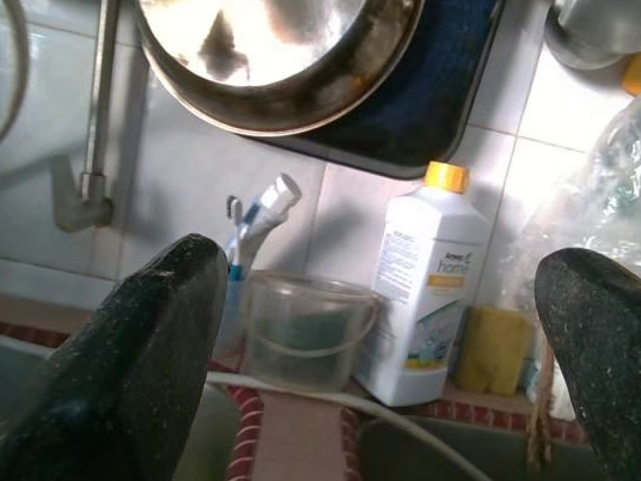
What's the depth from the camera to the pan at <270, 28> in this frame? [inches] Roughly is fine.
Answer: 16
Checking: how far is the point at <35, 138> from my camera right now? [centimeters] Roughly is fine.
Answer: 49
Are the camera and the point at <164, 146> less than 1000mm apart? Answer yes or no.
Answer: Yes.
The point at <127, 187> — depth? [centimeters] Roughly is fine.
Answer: 50
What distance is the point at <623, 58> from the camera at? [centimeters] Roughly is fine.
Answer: 48
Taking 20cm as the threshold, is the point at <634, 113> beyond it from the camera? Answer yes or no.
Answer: Yes.
